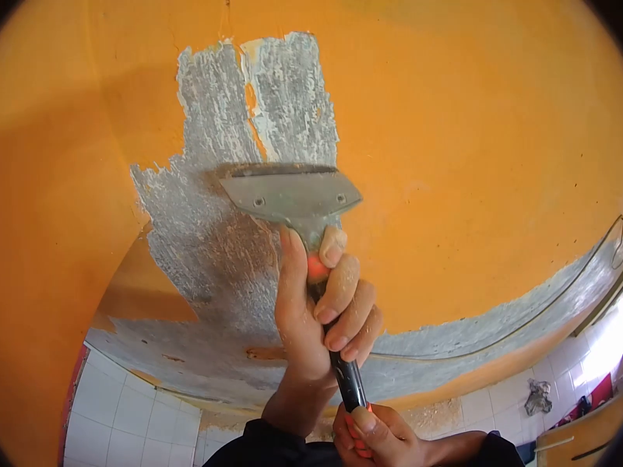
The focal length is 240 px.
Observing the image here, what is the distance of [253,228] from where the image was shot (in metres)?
0.23

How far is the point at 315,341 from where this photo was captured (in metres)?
0.15

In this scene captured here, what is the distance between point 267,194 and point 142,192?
14.0cm

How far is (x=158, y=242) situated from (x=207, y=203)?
0.10 m

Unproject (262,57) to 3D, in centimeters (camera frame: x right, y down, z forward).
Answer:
(-3.2, -12.1, 12.9)

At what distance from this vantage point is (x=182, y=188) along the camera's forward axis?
195 mm

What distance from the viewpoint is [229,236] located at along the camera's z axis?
0.24 meters

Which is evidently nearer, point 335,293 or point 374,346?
point 335,293

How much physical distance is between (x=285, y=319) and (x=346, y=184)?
0.11 meters

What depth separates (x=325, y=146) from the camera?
17.8 cm

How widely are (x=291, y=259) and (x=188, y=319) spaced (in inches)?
12.58

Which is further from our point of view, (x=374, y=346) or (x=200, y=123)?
(x=374, y=346)

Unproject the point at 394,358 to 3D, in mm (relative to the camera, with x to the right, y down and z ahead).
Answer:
(209, 308, 512)

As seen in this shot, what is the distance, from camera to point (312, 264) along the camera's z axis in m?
0.17

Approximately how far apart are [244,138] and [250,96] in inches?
1.35

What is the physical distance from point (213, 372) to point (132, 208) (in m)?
0.63

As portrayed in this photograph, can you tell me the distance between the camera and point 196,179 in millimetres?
190

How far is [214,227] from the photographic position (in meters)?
0.23

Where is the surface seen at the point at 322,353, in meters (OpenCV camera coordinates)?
(0.009, 0.086, 0.156)

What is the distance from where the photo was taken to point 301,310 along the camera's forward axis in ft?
0.51
